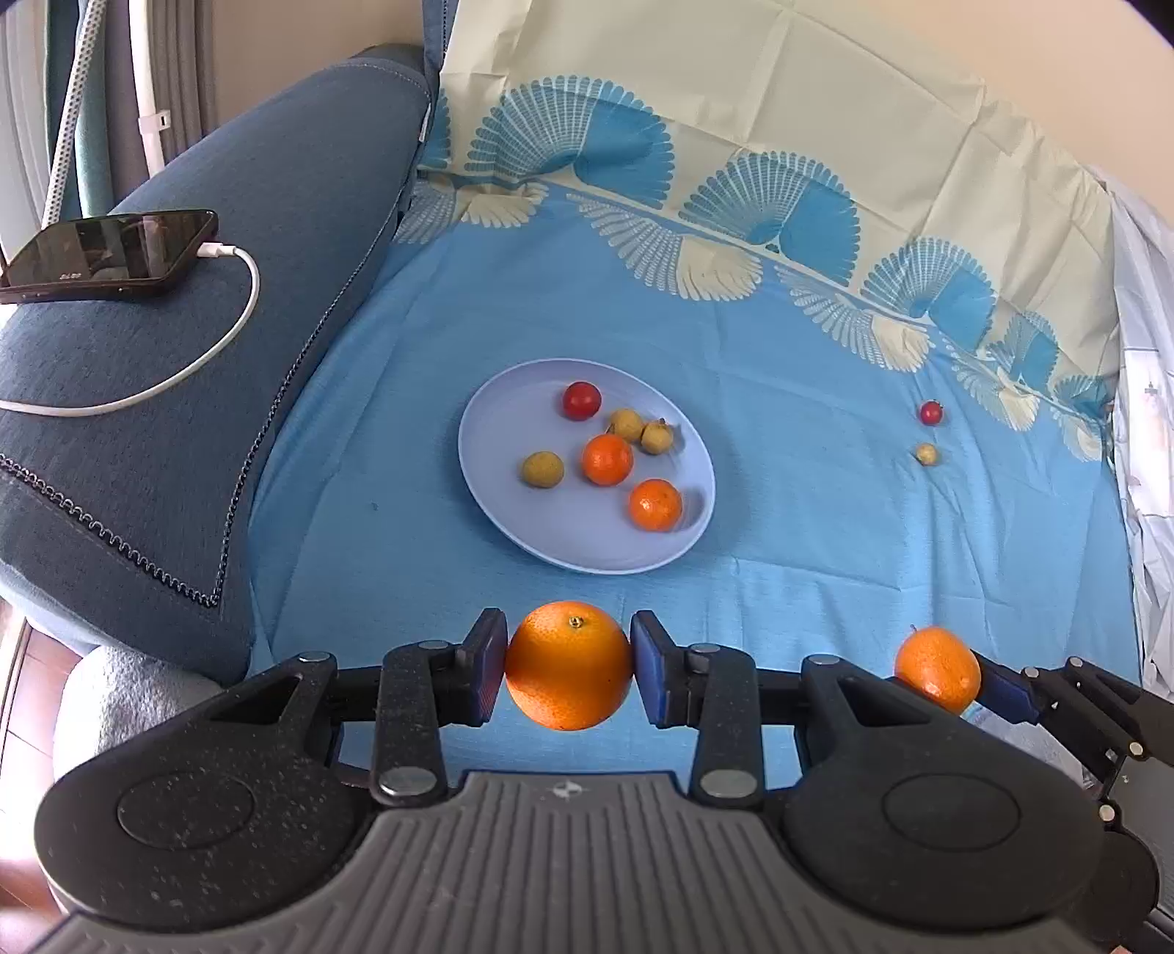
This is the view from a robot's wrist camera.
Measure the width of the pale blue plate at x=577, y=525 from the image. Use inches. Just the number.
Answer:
7.6
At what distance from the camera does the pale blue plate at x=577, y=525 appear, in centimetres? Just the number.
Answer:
37.9
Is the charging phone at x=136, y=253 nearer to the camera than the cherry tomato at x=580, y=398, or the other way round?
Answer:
charging phone
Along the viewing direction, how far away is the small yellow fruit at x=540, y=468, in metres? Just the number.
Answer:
0.378
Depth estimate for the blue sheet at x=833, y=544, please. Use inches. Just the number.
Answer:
17.0
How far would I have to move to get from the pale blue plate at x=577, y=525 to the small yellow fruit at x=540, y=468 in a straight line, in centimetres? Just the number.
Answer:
4.7
